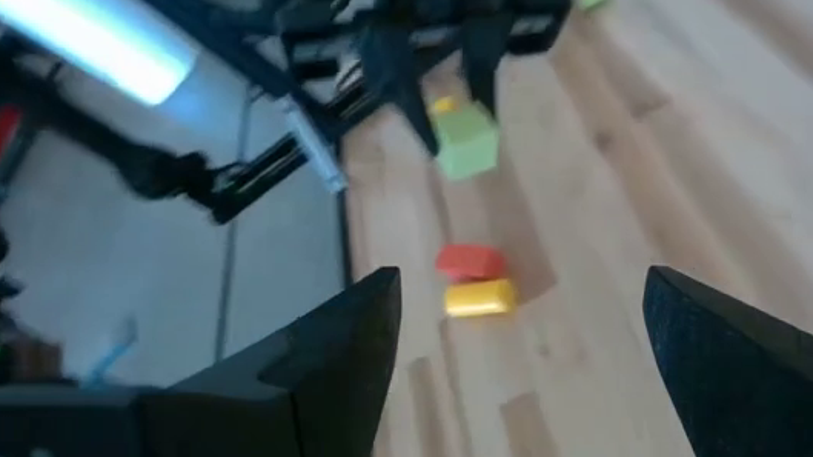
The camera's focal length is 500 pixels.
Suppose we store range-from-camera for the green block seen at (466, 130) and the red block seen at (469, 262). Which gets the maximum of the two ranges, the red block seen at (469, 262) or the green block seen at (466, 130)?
the red block
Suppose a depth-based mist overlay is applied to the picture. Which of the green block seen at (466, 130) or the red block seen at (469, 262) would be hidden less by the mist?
the green block
